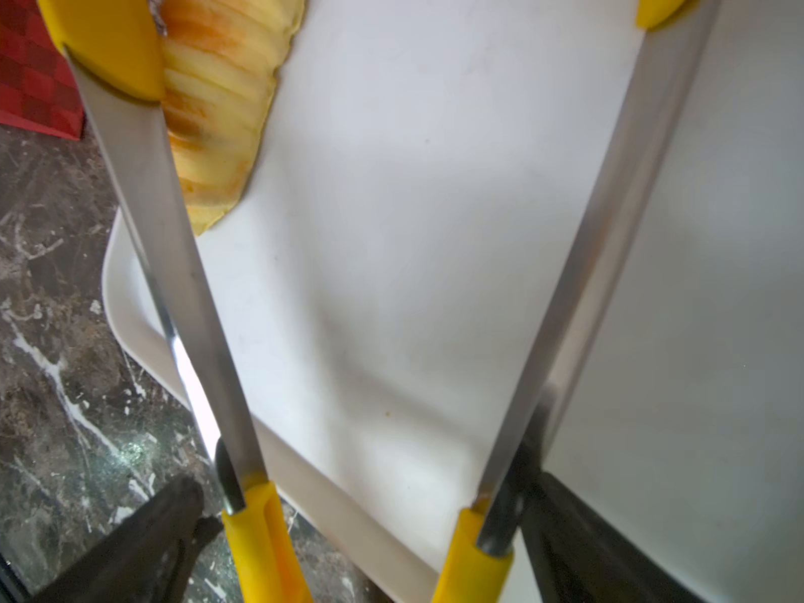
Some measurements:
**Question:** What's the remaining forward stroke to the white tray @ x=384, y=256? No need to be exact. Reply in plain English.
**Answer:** Projected onto the approach axis, the distance from the fingertips to the white tray @ x=384, y=256 comes to 6 cm.

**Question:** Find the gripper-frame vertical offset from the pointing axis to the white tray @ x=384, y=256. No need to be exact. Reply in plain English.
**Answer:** For the arm to point straight at the white tray @ x=384, y=256, its up/down shift in the gripper's own frame is 5 cm up.

